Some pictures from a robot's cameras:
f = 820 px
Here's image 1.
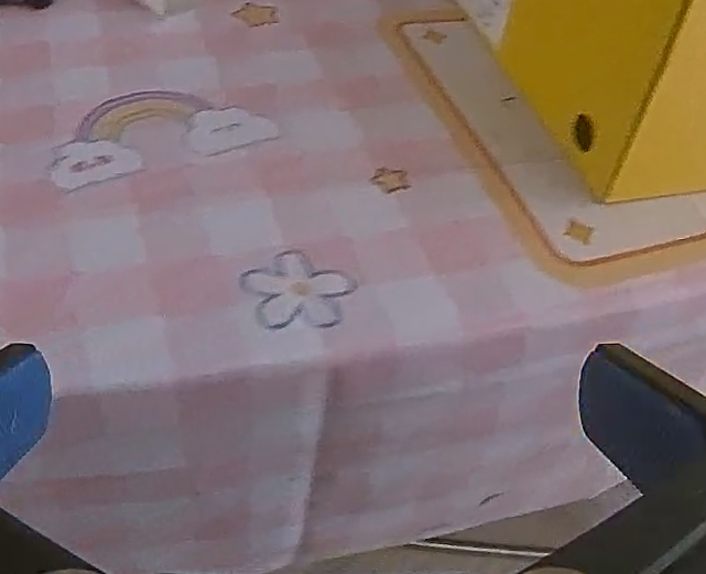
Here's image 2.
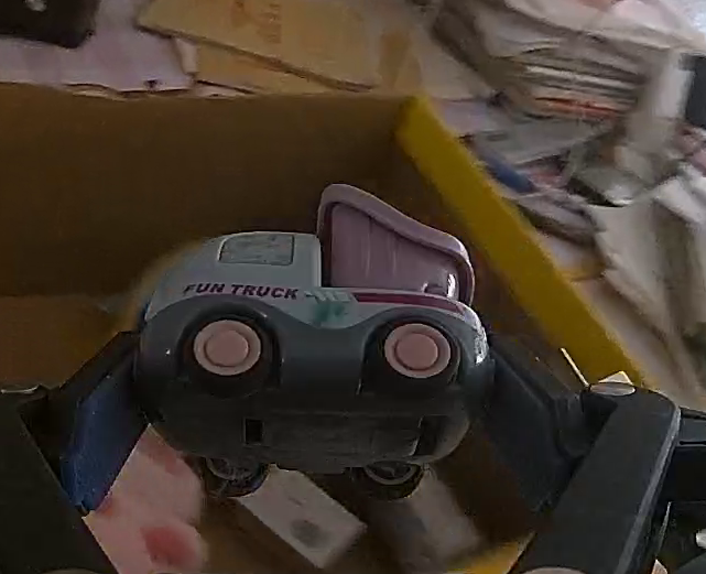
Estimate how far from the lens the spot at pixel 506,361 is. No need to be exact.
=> 13 centimetres
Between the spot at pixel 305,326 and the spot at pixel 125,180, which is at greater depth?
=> the spot at pixel 125,180
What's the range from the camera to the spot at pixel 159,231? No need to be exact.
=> 36 centimetres
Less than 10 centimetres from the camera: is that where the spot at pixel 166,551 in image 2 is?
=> no
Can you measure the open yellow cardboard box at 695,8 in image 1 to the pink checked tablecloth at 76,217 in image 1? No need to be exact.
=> 25 centimetres
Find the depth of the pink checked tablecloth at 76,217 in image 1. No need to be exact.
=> 30 centimetres
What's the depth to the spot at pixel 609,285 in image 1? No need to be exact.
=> 32 centimetres
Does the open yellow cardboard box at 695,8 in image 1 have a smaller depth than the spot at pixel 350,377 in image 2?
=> no
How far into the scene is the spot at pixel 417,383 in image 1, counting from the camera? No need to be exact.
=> 30 centimetres
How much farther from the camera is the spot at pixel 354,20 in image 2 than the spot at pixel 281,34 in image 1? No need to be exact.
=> 26 centimetres
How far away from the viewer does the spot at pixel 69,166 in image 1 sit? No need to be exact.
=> 32 centimetres
